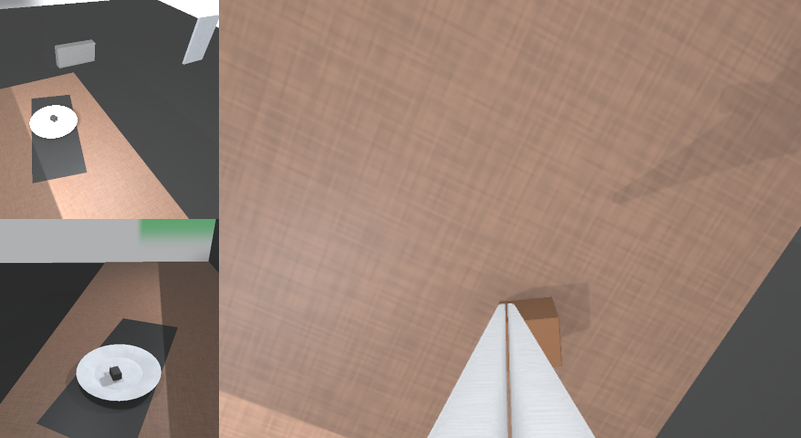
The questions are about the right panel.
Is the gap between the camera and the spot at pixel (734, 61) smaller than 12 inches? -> Yes.
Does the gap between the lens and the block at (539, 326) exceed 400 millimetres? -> No.
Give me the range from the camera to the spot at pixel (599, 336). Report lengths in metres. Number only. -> 0.209
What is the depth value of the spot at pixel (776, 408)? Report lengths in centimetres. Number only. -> 115.8
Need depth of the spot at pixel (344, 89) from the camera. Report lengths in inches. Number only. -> 6.7
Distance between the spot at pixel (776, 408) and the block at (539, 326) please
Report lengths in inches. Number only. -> 60.4
